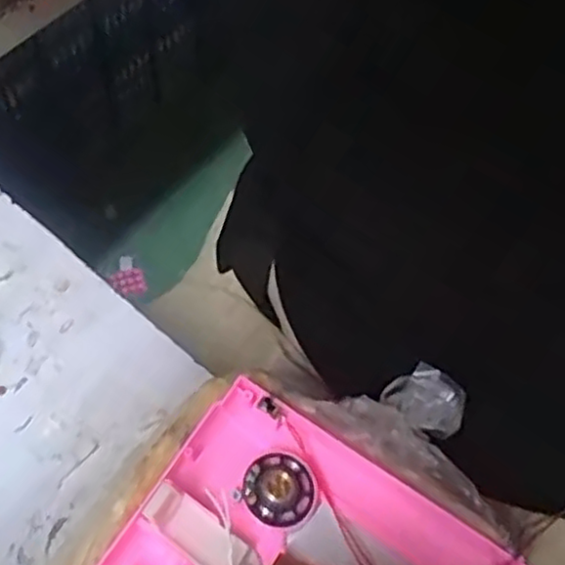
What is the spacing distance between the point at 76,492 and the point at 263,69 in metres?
1.088

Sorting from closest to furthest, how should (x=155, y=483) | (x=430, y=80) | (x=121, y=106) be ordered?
(x=155, y=483) → (x=430, y=80) → (x=121, y=106)

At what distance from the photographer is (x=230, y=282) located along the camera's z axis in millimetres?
455

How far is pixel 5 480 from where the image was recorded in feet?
1.043

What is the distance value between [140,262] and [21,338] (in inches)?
32.67

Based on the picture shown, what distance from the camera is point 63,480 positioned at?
1.045ft

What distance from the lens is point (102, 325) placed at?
35.8 centimetres

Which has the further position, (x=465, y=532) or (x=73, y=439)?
(x=73, y=439)

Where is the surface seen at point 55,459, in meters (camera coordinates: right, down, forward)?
(-0.110, 0.084, 0.323)

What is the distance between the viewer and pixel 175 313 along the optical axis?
1.515 feet

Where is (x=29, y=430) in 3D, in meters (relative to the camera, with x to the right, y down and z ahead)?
(-0.125, 0.072, 0.328)

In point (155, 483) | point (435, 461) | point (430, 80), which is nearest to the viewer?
point (155, 483)

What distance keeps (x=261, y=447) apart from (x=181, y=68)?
1017 mm

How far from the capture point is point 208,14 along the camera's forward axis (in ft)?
3.916

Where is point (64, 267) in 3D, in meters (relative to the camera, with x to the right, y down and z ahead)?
(-0.124, -0.008, 0.368)

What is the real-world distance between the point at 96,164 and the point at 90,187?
4.0 centimetres

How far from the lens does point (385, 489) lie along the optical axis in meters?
0.296

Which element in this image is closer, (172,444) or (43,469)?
(172,444)

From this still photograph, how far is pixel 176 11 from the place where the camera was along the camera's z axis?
45.26 inches

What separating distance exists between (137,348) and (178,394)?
3.4 cm

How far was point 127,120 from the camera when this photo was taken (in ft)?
3.750

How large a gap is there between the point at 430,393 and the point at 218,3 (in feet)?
3.462

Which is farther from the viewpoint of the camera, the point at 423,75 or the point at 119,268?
the point at 119,268
